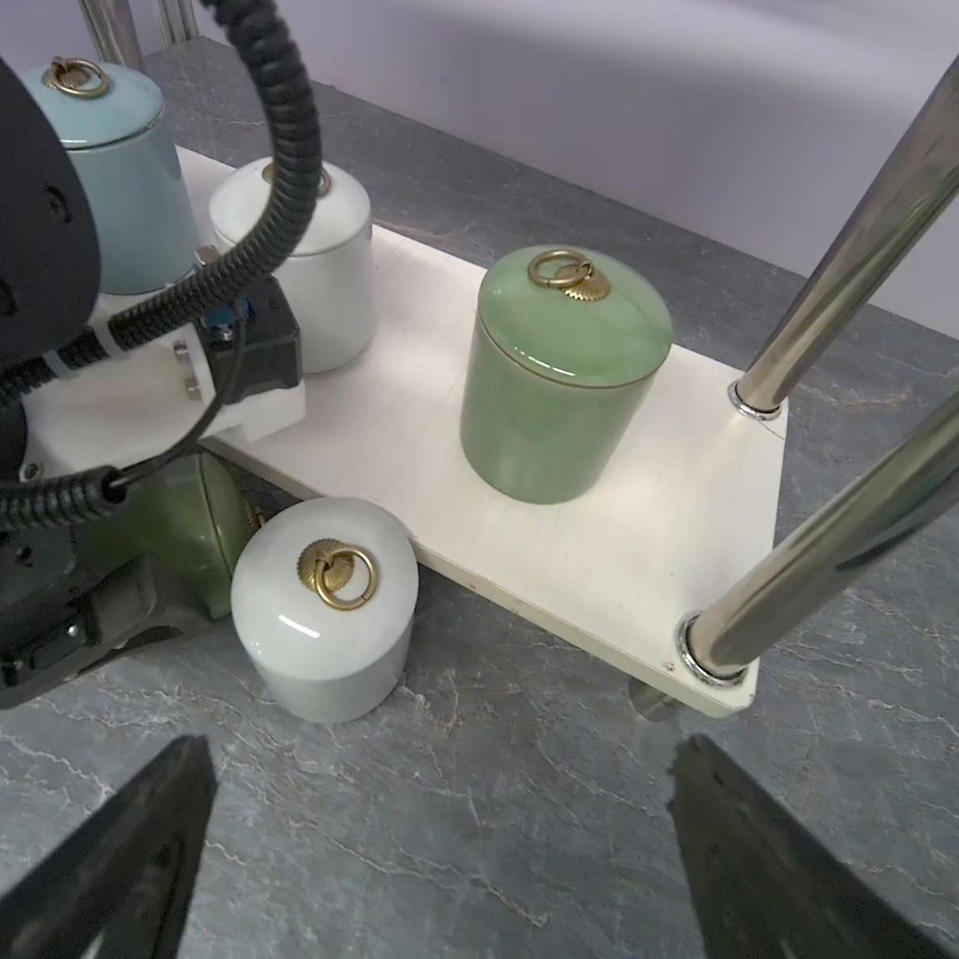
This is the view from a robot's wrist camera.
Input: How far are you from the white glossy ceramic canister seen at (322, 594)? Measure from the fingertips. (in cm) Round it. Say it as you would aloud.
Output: Twelve centimetres
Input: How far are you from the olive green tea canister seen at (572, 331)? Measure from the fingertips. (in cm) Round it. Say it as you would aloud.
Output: Sixteen centimetres
